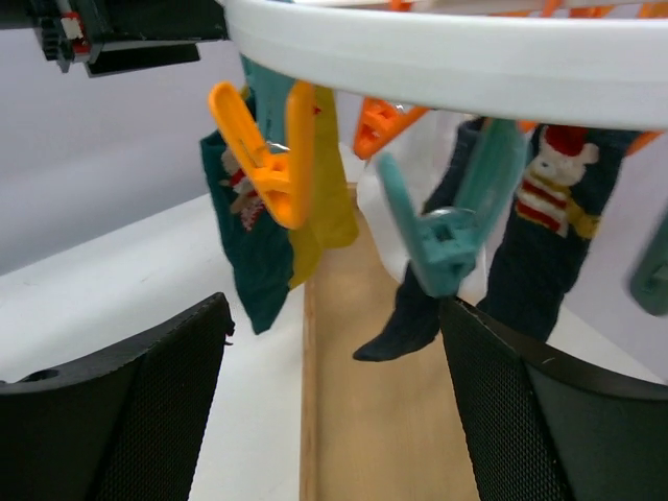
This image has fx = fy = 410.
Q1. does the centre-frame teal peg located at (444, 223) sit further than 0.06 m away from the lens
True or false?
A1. true

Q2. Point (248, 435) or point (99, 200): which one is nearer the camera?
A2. point (248, 435)

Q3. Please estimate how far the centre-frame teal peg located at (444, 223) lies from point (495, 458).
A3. approximately 0.072 m

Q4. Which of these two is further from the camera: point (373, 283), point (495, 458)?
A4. point (373, 283)

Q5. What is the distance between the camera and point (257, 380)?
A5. approximately 0.510 m

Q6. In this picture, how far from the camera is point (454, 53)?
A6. approximately 0.087 m

